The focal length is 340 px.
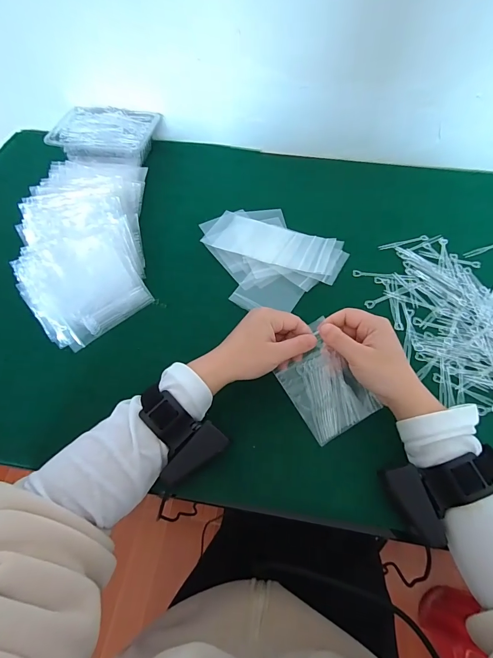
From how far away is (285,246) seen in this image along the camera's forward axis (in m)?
0.51

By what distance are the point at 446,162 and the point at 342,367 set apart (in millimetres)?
490

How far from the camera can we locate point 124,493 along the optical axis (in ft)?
1.02

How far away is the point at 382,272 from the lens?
0.50 metres

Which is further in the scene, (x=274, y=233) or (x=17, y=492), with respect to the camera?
(x=274, y=233)

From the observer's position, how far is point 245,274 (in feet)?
1.62

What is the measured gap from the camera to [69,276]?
43.1 cm

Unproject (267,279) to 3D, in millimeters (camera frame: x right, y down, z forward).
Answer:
(29, -70, 485)

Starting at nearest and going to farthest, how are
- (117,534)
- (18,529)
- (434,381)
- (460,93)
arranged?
(18,529)
(434,381)
(460,93)
(117,534)

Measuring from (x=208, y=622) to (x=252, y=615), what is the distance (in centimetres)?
5.1

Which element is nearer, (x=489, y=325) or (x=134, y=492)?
(x=134, y=492)

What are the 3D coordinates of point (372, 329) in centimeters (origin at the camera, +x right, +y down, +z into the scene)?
(13.1, 0.0, 35.6)

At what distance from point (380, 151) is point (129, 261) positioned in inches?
19.78

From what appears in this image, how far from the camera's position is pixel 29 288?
0.42m

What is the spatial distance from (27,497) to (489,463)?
401 mm

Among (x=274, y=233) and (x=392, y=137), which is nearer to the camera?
(x=274, y=233)

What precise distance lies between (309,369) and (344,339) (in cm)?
5.0

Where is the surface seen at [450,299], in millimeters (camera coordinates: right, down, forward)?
(277, -40, 466)

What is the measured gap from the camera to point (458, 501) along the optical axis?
30.4 cm

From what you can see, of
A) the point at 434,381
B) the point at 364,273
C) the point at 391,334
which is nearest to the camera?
the point at 391,334

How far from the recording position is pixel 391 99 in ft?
1.92

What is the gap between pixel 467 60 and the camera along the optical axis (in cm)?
52.4

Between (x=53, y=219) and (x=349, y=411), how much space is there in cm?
44.4
